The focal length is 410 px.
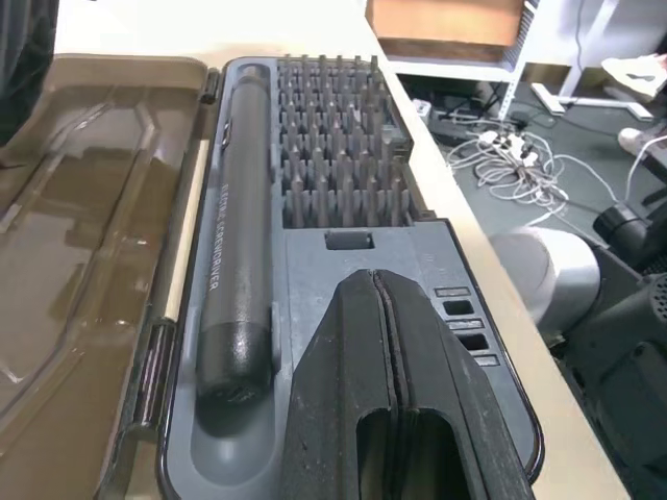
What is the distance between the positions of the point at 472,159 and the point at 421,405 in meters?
1.429

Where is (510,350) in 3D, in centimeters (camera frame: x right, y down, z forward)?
(4.7, 2.7, 11.0)

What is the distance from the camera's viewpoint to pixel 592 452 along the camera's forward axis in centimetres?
9.8

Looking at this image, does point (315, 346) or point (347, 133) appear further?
point (347, 133)

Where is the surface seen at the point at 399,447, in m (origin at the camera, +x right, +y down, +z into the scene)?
(0.010, 0.031, 0.063)

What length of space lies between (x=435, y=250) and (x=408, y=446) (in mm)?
97

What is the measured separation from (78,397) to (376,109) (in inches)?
7.59

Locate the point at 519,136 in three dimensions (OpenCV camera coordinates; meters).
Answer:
(0.660, -0.410, 1.458)

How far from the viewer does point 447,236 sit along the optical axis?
0.160 meters

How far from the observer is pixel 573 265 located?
296 millimetres

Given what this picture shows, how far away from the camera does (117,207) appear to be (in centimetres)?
15.4

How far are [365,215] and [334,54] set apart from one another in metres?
0.130

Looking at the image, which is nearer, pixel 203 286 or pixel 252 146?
pixel 203 286

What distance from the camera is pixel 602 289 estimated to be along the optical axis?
11.51 inches

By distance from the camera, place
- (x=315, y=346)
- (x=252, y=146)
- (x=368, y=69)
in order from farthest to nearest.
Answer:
1. (x=368, y=69)
2. (x=252, y=146)
3. (x=315, y=346)

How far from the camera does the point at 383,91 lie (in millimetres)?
244

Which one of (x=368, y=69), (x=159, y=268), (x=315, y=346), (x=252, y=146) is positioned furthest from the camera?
(x=368, y=69)

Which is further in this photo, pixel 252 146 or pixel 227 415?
pixel 252 146

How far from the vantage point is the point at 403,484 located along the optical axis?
0.066 meters

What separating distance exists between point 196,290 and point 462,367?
8.3 centimetres

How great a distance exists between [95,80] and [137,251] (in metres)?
0.133

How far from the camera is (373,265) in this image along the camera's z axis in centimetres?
14.1

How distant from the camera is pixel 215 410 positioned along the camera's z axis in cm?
10.1
